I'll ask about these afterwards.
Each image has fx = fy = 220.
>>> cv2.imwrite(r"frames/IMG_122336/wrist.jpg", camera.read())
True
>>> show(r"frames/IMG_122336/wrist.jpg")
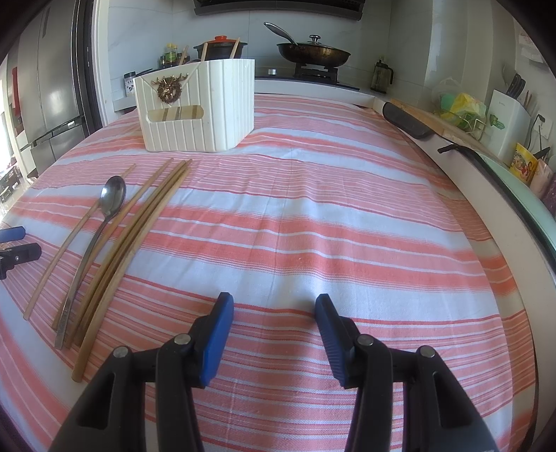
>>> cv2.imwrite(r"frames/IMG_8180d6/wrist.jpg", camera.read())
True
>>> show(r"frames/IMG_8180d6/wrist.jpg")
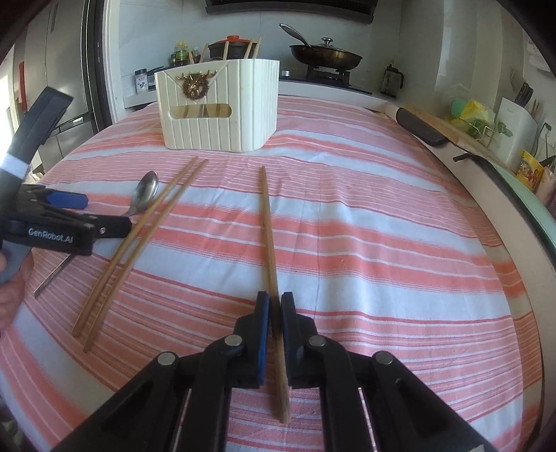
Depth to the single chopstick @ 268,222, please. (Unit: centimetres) around 17.4 cm
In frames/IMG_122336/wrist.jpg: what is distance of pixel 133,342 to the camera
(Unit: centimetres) around 9.3 cm
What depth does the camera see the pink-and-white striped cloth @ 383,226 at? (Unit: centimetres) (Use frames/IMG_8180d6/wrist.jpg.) around 18.0 cm
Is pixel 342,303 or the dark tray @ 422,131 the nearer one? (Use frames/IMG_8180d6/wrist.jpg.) pixel 342,303
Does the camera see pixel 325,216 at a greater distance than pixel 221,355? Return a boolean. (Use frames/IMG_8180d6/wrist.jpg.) true
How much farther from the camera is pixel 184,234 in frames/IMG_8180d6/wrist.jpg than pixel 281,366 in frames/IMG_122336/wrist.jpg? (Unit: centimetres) 6.6 cm
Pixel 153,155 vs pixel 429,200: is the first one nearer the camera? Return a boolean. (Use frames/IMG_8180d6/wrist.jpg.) false
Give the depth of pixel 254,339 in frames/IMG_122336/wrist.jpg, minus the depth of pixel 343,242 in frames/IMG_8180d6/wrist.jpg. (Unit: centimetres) -5.7 cm
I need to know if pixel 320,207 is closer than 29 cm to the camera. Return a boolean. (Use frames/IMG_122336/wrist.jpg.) true
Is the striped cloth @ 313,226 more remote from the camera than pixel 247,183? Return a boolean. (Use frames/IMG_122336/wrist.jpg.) false
